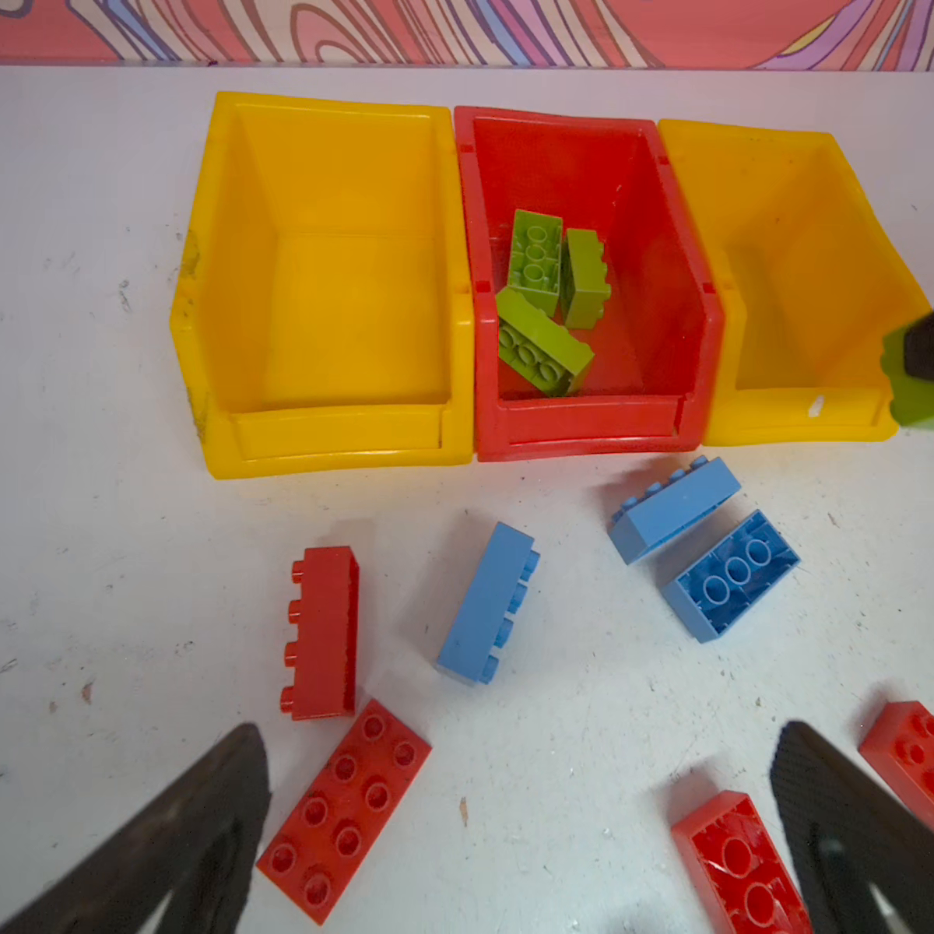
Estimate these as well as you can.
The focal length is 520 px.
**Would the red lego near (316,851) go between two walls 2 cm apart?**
No

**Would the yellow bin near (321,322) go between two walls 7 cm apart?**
No

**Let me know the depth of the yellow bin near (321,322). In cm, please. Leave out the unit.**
30.8

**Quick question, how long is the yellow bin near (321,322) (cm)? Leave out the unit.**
18.2

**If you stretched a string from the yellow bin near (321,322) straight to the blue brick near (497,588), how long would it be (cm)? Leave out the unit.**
18.5

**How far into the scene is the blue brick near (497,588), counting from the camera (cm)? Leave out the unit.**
23.0

